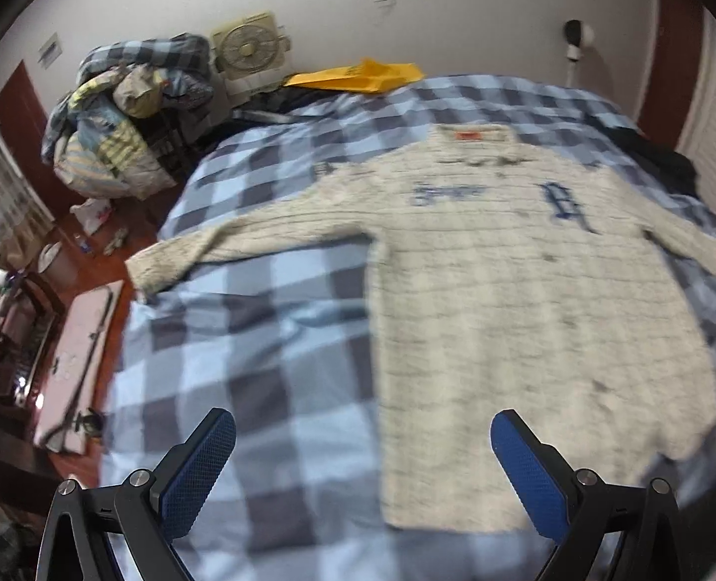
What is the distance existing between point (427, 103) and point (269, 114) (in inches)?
15.99

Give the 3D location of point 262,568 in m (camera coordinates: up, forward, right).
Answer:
(-0.248, 0.181, -0.090)

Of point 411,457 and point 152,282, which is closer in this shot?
point 411,457

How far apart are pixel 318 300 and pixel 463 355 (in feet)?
0.553

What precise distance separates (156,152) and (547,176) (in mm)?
1599

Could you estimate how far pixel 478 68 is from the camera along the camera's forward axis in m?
1.465

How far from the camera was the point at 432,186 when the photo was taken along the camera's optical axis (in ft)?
1.458

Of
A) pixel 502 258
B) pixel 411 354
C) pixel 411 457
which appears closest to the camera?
pixel 411 457

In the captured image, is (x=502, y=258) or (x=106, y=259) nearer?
(x=502, y=258)

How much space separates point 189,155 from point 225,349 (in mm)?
1565

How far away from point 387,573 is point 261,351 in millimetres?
256

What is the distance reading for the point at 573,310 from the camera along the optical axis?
287mm

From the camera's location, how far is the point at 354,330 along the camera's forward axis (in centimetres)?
31.8

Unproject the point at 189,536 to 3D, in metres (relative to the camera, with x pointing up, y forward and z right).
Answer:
(-0.244, 0.200, -0.177)

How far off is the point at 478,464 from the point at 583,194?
47.4cm

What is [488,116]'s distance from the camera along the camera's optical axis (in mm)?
594

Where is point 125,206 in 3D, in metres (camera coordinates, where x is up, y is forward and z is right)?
(0.590, 1.525, -1.513)

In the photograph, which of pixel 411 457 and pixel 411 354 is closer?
pixel 411 457

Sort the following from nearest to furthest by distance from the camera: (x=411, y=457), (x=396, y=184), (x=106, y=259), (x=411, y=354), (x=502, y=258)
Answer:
(x=411, y=457)
(x=411, y=354)
(x=502, y=258)
(x=396, y=184)
(x=106, y=259)

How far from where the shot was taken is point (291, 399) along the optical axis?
282 millimetres

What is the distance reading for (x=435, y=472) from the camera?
0.220 metres

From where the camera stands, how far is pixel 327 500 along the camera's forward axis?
0.221 metres

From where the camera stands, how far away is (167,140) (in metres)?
1.180
